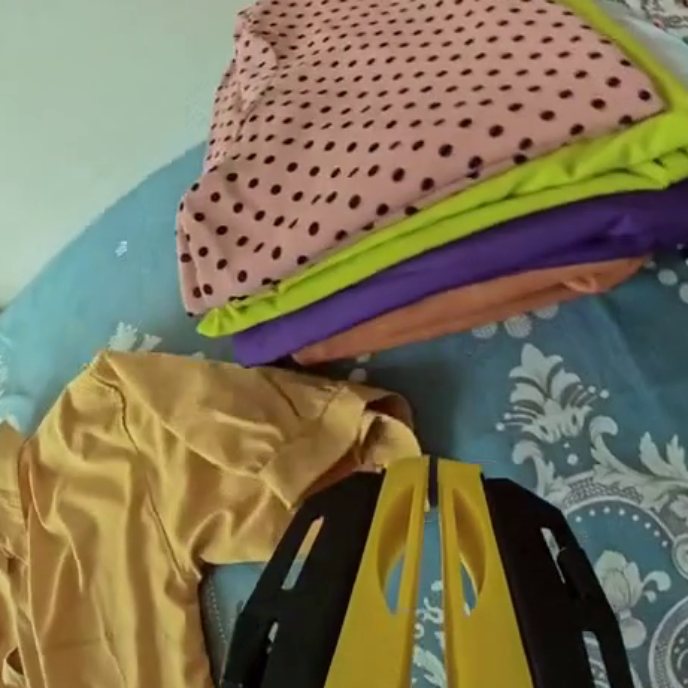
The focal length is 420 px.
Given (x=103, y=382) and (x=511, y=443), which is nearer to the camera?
(x=511, y=443)

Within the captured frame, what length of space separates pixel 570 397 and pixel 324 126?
0.670ft

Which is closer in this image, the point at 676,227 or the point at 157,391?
the point at 676,227

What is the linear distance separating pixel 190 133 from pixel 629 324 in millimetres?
550

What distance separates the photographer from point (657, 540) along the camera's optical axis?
0.527 feet

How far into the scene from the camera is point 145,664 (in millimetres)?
251

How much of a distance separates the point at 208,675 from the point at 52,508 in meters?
0.26

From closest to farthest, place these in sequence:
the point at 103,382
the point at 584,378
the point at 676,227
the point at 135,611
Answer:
the point at 676,227 < the point at 584,378 < the point at 135,611 < the point at 103,382

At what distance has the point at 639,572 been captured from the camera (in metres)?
0.16

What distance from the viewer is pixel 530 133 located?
6.32 inches

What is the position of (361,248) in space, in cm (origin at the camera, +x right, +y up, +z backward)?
(0.8, 4.7, -21.1)

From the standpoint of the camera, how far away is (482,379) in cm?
24.4

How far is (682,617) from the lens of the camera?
0.14 metres

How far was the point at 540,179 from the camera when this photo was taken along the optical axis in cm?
17.1

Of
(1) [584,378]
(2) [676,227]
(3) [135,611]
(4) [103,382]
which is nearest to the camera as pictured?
(2) [676,227]

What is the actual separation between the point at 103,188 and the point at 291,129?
46.6 centimetres

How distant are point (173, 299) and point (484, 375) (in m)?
0.30

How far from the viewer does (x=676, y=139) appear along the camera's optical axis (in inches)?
5.33

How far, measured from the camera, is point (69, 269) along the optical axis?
55.1cm

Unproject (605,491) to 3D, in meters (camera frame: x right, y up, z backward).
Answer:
(0.140, -0.073, -0.184)

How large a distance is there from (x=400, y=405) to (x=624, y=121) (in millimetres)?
192

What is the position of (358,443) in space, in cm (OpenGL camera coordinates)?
(0.8, -6.0, -24.9)

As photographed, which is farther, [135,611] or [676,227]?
[135,611]
